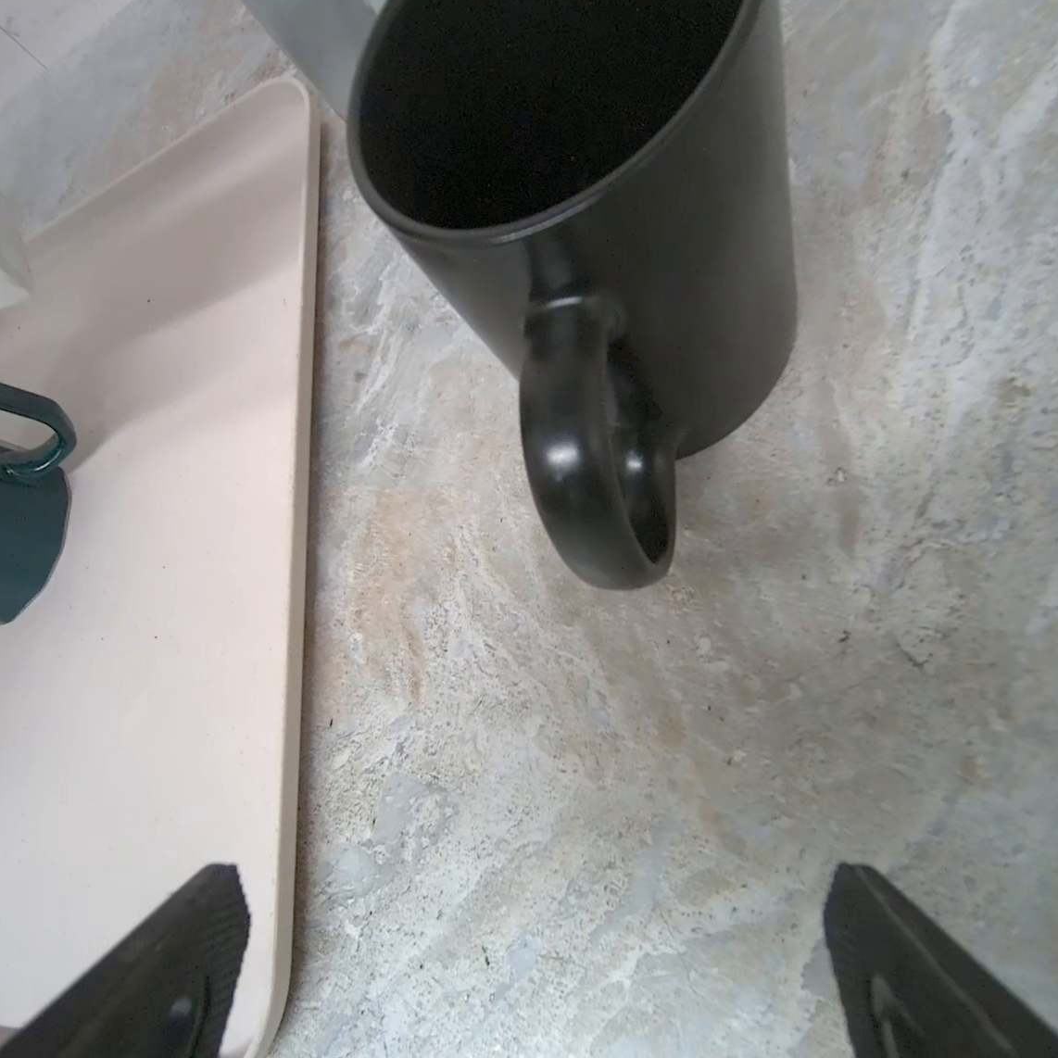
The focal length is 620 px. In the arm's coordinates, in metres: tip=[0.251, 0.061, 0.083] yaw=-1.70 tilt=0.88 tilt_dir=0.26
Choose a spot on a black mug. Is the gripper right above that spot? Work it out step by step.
Black mug: pixel (621, 253)
Where the gripper would land: (663, 842)
Offset right in the image ≈ 0.021 m, after correcting for the viewing angle (in raw pixels, the point is left of the landing spot)
Offset up in the image ≈ 0.094 m
Image right, in the arm's axes = (cos(yaw), sin(yaw)) = (cos(-1.70), sin(-1.70)) = (-0.129, -0.992)
Image up, in the arm's axes = (-sin(yaw), cos(yaw)) = (0.992, -0.129)
Move = offset right · image right + offset up · image up = 0.021 · (-0.129, -0.992) + 0.094 · (0.992, -0.129) = (0.091, -0.033) m
Target = tip + move = (0.251, 0.061) + (0.091, -0.033) = (0.342, 0.028) m
Distance to move = √(0.091² + (-0.033)²) = 0.097 m
Lined up (within 0.02 m)? 0.097 ≥ 0.02, so no
